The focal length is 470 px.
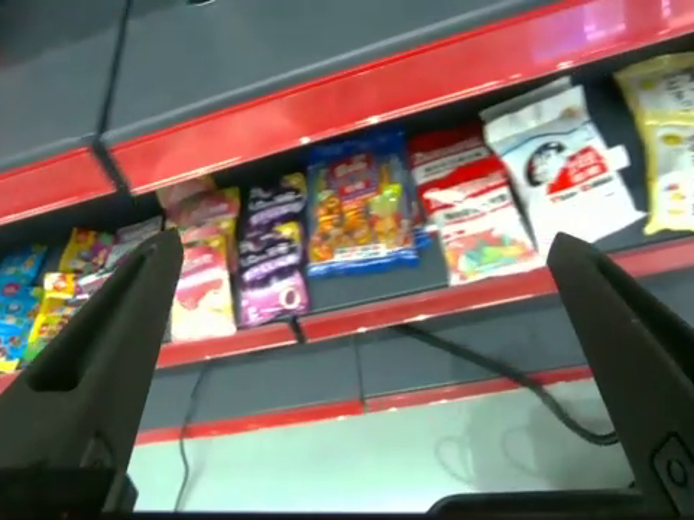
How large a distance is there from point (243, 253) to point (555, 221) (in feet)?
1.550

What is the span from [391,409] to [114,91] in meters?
0.840

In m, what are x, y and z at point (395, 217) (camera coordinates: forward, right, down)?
(0.701, 0.070, -0.062)

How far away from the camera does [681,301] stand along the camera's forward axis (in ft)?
3.125

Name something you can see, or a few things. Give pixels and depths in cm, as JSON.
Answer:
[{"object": "bags", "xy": [362, 202], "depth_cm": 72.3}]

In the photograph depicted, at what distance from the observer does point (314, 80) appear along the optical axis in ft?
1.036

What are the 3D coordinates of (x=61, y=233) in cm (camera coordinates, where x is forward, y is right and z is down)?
(92.6, -57.1, -5.3)

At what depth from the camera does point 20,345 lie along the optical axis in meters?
0.807

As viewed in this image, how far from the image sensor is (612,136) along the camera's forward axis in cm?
69.9

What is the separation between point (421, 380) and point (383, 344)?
0.376ft

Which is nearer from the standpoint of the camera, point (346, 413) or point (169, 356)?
point (169, 356)

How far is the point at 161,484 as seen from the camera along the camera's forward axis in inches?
43.96

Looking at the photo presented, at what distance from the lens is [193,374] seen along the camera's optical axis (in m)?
1.140

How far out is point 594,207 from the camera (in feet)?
2.077

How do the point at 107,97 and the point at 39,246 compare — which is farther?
the point at 39,246

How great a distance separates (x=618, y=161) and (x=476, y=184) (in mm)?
191

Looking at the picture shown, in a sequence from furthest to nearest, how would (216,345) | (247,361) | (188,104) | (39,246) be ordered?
(247,361), (39,246), (216,345), (188,104)

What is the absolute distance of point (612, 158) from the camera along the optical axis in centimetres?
65.5
